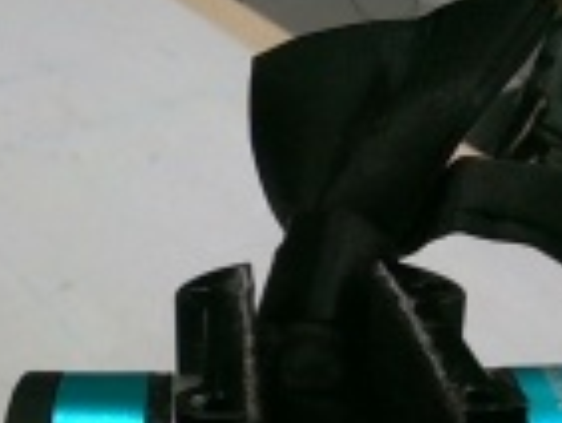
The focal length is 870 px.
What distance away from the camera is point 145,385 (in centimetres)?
8.6

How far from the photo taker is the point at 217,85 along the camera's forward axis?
1.511ft

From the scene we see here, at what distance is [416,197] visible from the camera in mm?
103

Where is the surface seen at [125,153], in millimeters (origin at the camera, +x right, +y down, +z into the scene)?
(-70, -25, 392)

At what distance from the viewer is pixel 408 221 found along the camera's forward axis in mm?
104

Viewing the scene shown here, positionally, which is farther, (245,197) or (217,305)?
(245,197)

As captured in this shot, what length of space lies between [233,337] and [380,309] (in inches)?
0.63

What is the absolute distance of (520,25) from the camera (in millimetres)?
109

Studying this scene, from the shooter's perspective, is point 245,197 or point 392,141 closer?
point 392,141

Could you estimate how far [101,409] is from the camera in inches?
3.28

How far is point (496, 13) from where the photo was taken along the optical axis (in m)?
0.109

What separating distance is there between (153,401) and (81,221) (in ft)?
0.887

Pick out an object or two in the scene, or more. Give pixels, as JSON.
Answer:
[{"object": "black bow tie", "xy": [376, 129]}]

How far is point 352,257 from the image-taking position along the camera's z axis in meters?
0.098

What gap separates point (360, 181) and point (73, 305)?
0.724 ft

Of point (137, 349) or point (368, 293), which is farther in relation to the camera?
point (137, 349)

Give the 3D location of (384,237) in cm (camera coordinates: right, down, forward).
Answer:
(1.2, 0.3, 10.1)

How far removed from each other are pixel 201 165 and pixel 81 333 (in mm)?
123
